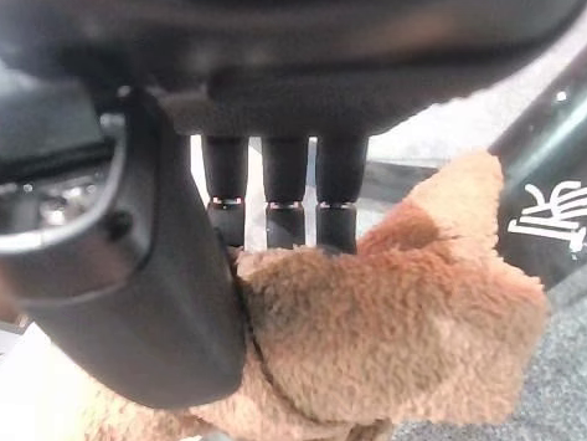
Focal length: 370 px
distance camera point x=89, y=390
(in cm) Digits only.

9

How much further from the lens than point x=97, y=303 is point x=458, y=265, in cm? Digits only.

3

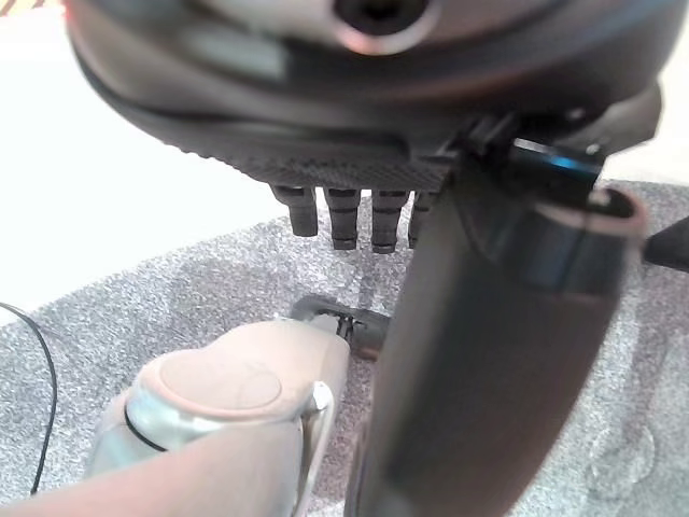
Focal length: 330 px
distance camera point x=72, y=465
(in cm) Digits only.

48

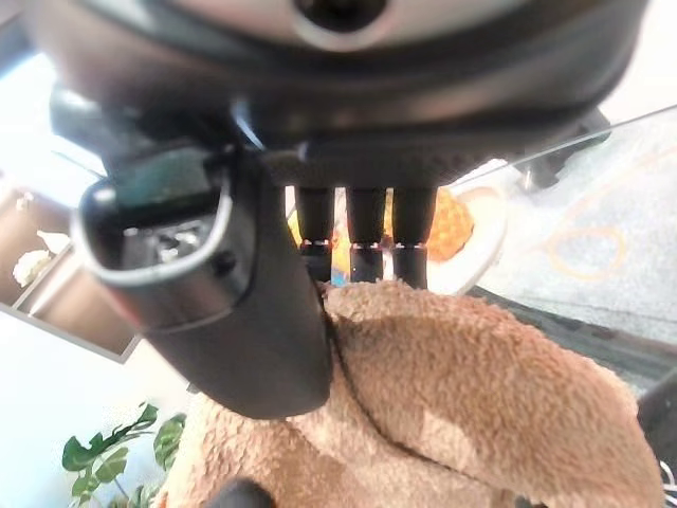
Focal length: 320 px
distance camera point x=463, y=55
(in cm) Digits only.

5

